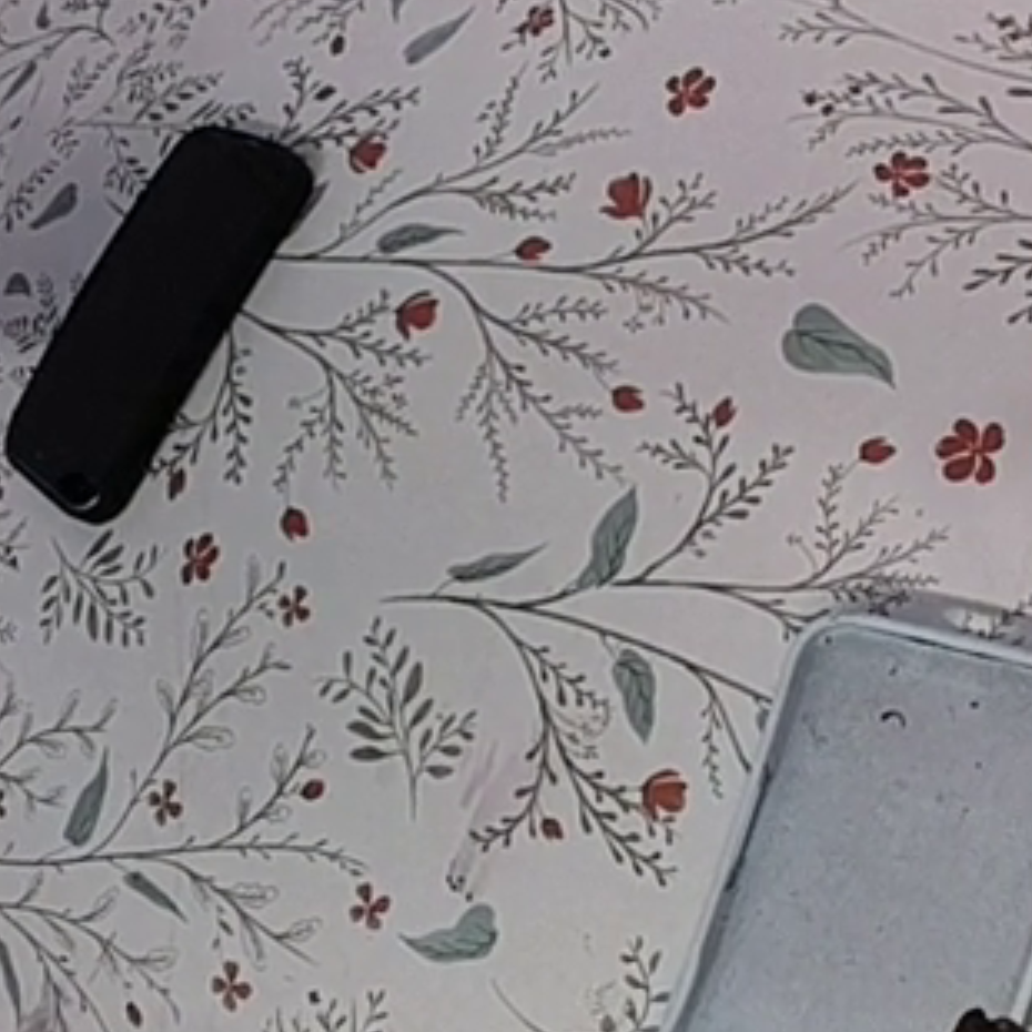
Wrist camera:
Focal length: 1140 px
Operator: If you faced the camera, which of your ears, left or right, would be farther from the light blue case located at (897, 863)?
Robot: right
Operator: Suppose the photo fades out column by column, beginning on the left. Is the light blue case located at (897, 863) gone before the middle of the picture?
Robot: no
